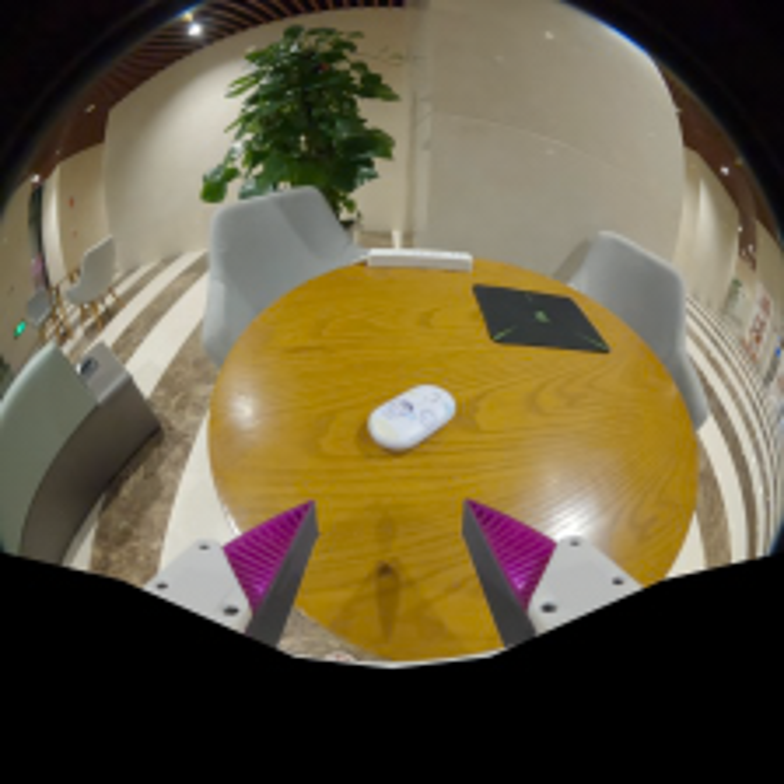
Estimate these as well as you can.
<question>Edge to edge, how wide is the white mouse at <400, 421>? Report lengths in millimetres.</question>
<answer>About 50 millimetres across.</answer>
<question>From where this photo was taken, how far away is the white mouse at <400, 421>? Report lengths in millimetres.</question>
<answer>Its depth is about 314 millimetres.</answer>
